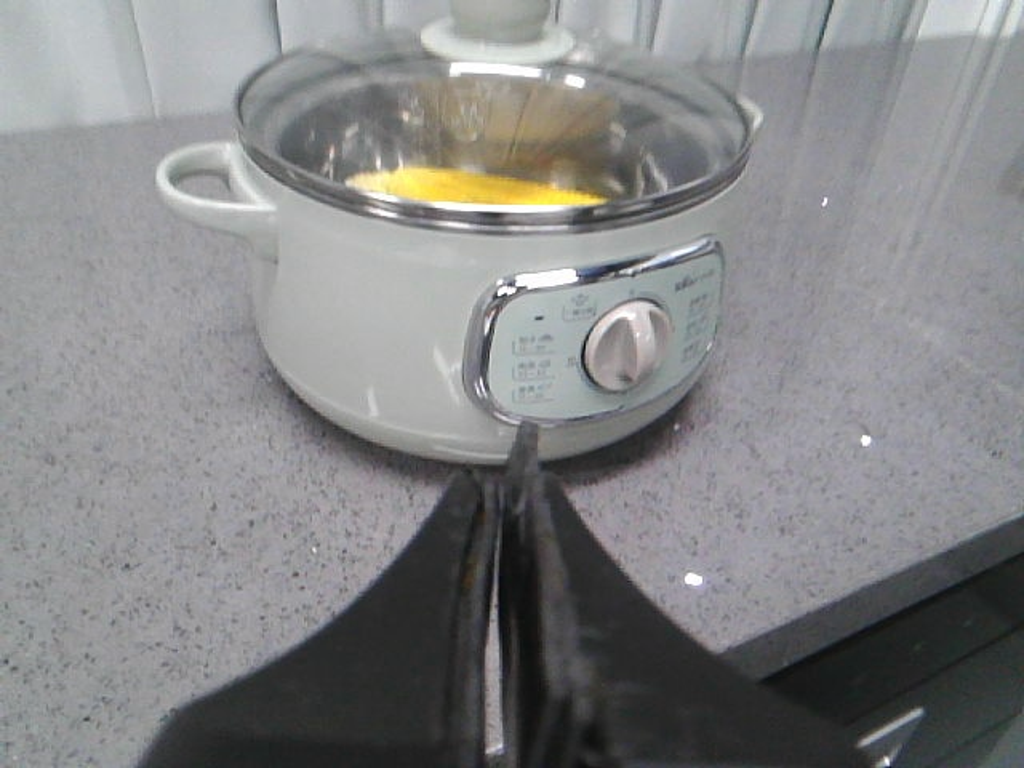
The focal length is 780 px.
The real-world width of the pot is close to 24.4 centimeters.
